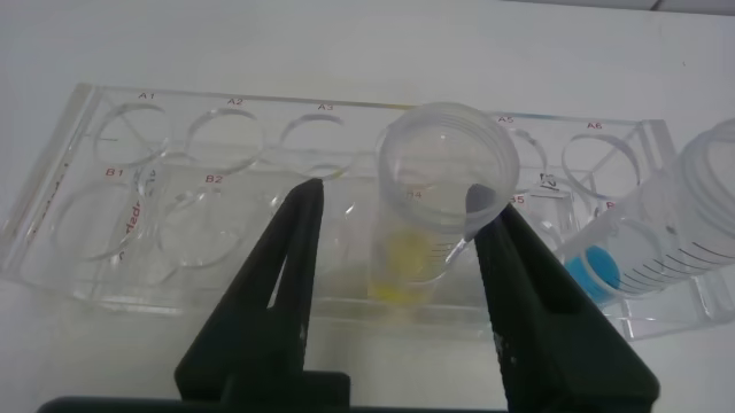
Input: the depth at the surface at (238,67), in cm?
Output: 25.8
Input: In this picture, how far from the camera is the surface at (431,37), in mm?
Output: 275
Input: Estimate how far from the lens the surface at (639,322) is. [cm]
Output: 18.6
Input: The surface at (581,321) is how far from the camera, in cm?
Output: 8.4
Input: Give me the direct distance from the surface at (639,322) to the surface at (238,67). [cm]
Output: 28.4
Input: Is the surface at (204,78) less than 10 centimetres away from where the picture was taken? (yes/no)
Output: No.
